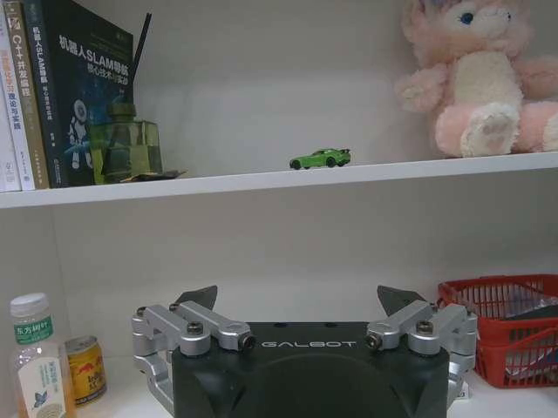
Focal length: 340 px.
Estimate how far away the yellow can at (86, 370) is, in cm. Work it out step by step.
Actual size ≈ 10.1 cm
Edges: (81, 337), (92, 401)
Size in the image = sqrt((92 - 81)^2 + (401 - 337)^2) = 65 px
Distance from the camera = focal length * actual size / size in the image = 340 * 10.1 / 65 = 52.8 cm
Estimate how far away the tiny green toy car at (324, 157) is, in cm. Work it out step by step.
Actual size ≈ 7.8 cm
Edges: (290, 160), (350, 156)
Size in the image = sqrt((350 - 290)^2 + (160 - 156)^2) = 60 px
Distance from the camera = focal length * actual size / size in the image = 340 * 7.8 / 60 = 44.2 cm
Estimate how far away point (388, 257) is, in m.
0.648
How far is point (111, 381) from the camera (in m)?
0.599
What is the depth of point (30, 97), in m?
0.441
